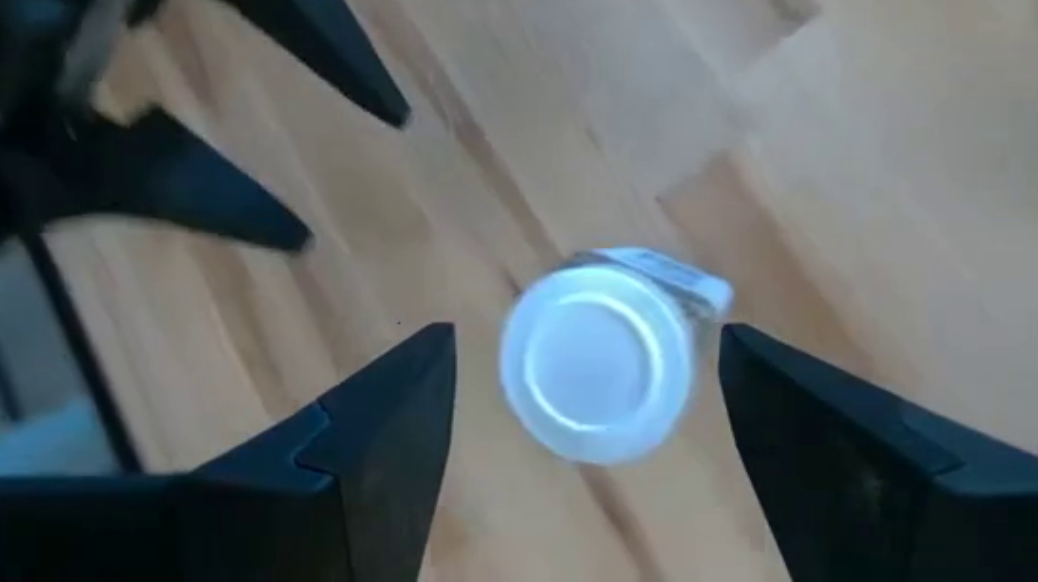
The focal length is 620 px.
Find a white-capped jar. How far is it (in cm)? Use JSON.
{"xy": [611, 323], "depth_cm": 13.7}
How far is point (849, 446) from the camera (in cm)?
6.9
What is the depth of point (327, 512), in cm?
5.6
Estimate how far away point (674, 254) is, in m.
0.238
